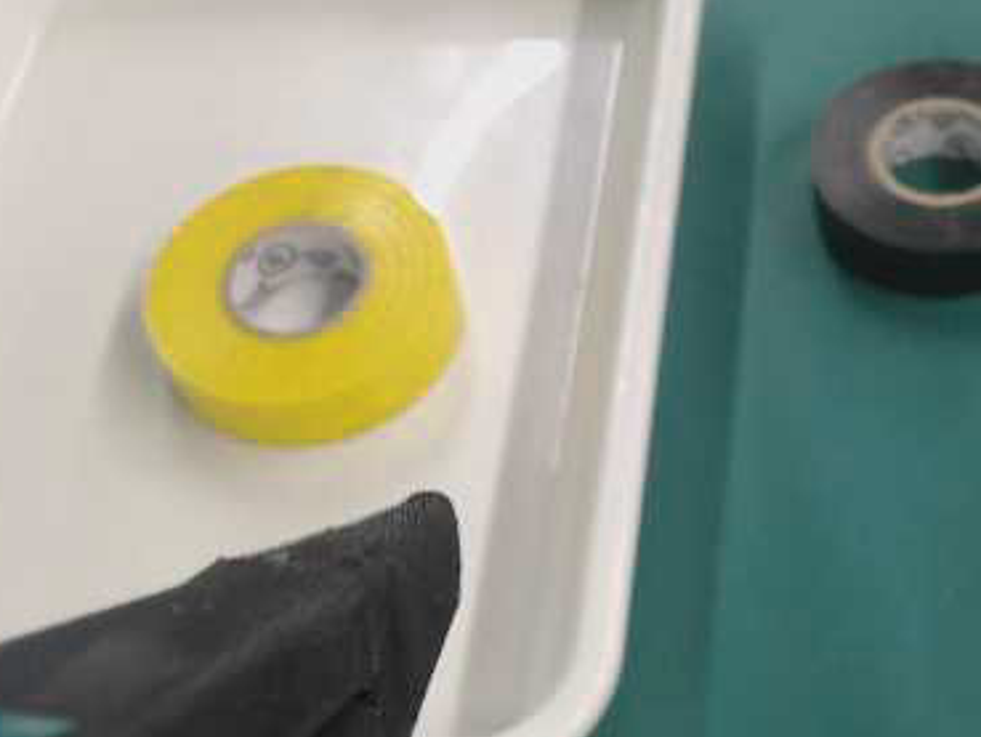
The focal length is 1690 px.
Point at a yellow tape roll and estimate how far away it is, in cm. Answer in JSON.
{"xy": [304, 301], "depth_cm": 43.2}
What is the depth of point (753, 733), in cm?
37.2
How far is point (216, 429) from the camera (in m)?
0.417
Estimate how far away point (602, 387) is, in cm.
38.7
